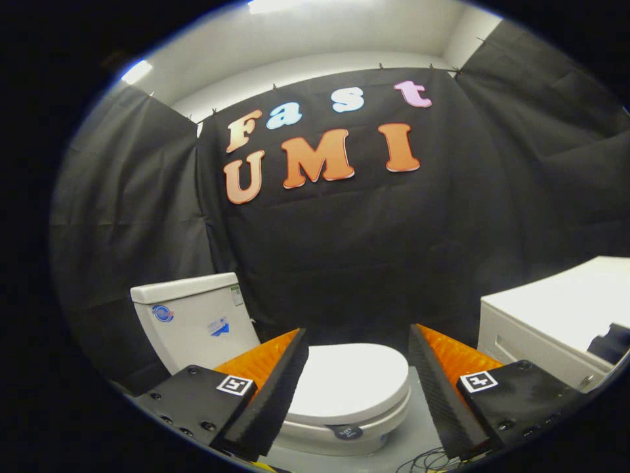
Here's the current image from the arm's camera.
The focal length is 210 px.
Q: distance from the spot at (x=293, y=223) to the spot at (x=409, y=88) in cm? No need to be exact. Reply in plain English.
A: Roughly 120 centimetres.
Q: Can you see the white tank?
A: yes
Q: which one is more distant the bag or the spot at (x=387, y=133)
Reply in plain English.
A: I'd need a view that shows the bag, and this one doesn't.
